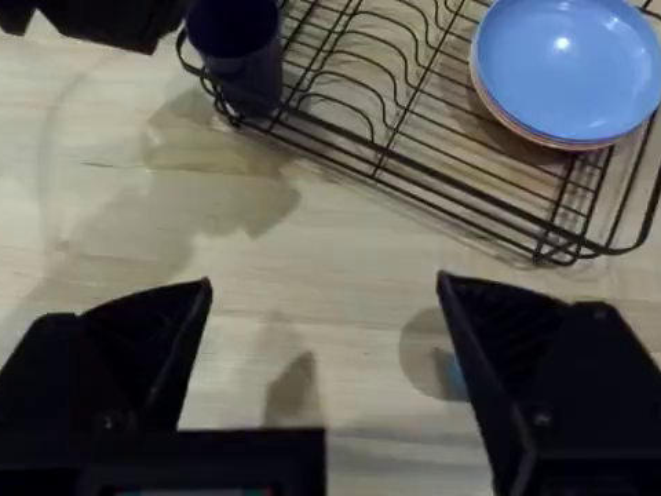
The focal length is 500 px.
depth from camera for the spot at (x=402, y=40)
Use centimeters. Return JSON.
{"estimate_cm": 54.0}
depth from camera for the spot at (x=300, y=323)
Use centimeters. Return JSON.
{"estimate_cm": 43.6}
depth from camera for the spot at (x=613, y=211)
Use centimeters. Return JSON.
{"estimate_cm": 48.2}
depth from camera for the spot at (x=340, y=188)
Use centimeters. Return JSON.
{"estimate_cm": 48.1}
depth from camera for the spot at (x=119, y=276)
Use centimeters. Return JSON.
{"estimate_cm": 44.4}
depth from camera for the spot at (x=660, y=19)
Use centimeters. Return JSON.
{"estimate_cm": 52.7}
